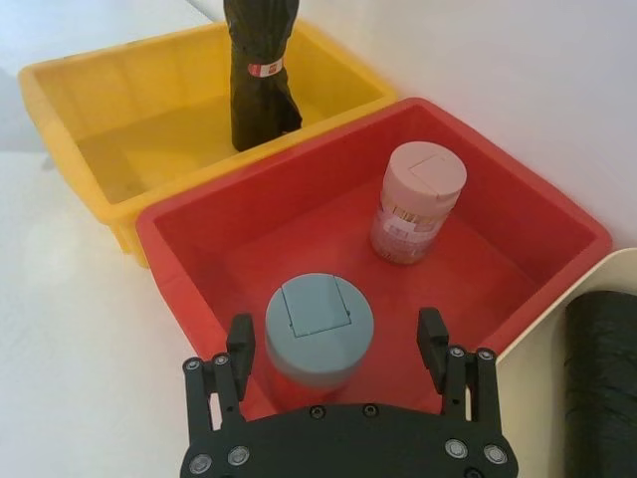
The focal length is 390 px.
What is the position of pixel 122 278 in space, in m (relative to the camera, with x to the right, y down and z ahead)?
(-0.138, 0.028, 0.272)

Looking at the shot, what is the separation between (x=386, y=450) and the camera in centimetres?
9.9

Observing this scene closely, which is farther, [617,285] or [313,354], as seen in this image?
[617,285]

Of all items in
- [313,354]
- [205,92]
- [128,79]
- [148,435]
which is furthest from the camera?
[205,92]

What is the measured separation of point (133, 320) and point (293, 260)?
114mm

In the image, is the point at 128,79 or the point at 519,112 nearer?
the point at 519,112

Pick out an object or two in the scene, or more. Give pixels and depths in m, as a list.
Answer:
- blue-lidded jar (318, 325): 0.173 m
- garbage bag (600, 383): 0.218 m

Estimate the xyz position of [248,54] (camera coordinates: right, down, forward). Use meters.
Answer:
(-0.050, -0.129, 0.272)

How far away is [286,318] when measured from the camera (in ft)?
0.570

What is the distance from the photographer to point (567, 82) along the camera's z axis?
9.62 inches

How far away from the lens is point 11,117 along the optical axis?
0.352 metres

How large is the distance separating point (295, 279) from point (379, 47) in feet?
0.818

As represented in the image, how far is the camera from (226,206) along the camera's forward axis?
0.818 feet

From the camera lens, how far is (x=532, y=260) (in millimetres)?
286

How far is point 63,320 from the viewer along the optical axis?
25.4 cm

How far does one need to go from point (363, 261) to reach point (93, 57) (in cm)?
26.8

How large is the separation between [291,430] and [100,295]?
212mm

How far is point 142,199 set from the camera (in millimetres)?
224
